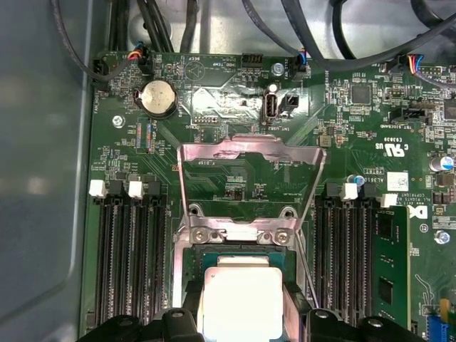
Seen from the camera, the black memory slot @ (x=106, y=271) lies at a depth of 0.158 meters.
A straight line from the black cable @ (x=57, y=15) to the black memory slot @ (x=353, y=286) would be 0.207 meters long.
